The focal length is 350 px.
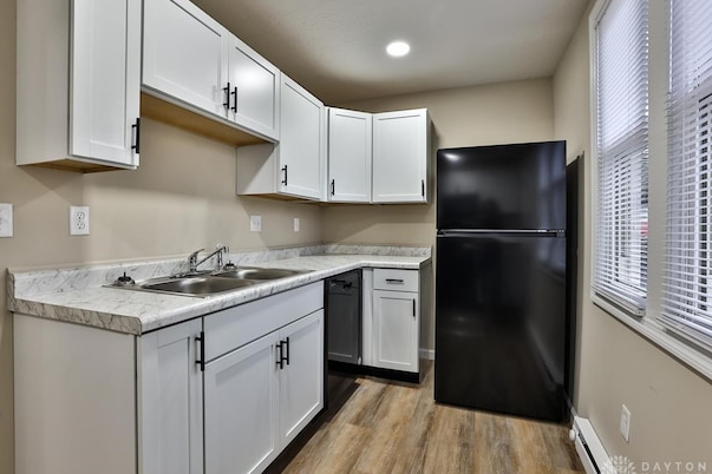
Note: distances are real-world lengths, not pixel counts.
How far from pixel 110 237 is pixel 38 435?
76 cm

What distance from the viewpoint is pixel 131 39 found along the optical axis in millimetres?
1298

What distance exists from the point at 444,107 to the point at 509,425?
251 cm

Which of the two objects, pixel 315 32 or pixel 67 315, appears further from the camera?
pixel 315 32

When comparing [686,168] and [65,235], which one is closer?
[686,168]

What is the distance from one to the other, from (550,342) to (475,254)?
0.67 m

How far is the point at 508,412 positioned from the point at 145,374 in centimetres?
209

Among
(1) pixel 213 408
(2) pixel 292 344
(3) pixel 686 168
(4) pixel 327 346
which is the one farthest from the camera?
(4) pixel 327 346

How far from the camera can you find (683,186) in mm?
1051

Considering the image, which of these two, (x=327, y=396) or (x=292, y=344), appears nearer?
(x=292, y=344)

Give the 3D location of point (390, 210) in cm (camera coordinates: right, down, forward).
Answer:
(32, -25, 331)

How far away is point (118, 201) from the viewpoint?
5.15ft

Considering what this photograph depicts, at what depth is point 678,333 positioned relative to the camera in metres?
1.03

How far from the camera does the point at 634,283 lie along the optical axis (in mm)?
1405

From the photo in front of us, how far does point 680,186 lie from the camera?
3.49 ft

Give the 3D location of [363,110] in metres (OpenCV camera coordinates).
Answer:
(0.07, -1.23, 3.39)

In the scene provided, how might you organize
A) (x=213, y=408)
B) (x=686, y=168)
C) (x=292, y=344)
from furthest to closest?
(x=292, y=344)
(x=213, y=408)
(x=686, y=168)

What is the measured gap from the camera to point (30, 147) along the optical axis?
47.5 inches

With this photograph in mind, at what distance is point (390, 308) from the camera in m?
2.66

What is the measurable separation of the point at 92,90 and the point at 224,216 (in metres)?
1.12

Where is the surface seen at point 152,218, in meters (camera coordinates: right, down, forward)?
(-1.00, -0.09, 1.74)

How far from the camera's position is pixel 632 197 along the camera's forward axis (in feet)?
4.70

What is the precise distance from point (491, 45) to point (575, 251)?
1472mm
